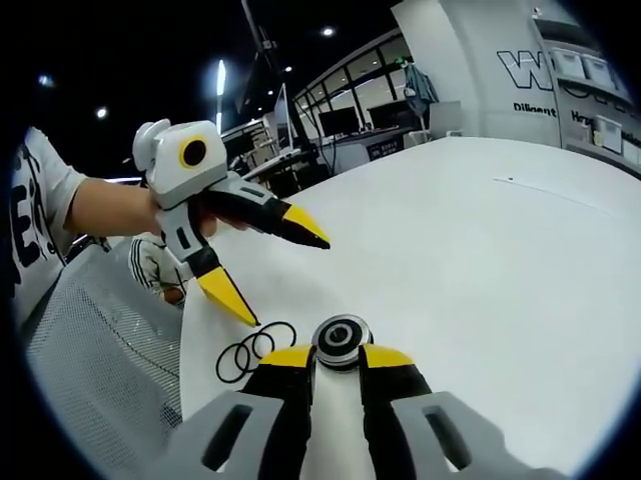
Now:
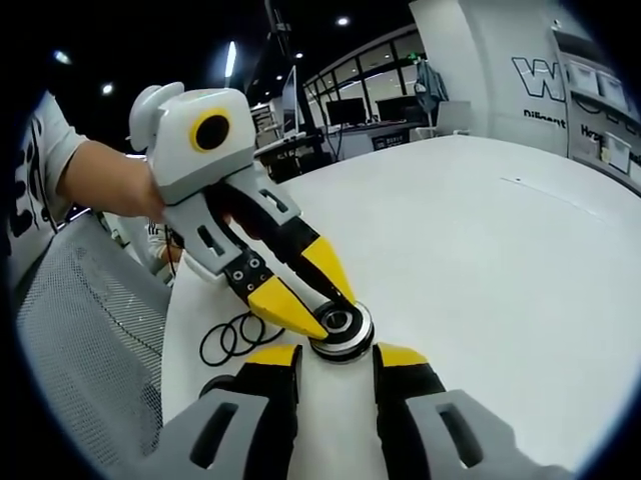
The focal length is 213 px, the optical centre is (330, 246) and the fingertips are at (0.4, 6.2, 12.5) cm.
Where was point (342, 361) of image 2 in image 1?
[346, 371]
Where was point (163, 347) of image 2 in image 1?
[180, 367]
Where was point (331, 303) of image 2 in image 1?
[332, 319]
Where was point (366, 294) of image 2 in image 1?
[363, 306]
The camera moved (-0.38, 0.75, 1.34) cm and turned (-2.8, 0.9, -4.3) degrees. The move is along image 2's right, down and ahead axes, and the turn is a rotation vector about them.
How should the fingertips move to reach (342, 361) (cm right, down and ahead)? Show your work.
In image 1: (346, 371)
Lens distortion: too large to triangulate
Estimated depth ≈ 11.8 cm
Right of the camera ≈ 0.7 cm
Down from the camera ≈ 7.2 cm
From the fingertips = (right, down, depth) - fingertips = (0.7, 7.2, 11.8) - (0.4, 6.2, 12.5) = (0.3, 1.0, -0.7) cm
Would closing now pinch that exact spot? yes
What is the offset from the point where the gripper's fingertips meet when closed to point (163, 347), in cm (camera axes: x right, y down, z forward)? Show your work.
In image 1: (180, 367)
Lens distortion: too large to triangulate
Estimated depth ≈ 15.1 cm
Right of the camera ≈ -17.5 cm
Down from the camera ≈ 10.5 cm
From the fingertips = (right, down, depth) - fingertips = (-17.5, 10.5, 15.1) - (0.4, 6.2, 12.5) = (-17.9, 4.3, 2.6) cm
Would closing now pinch that exact spot? no
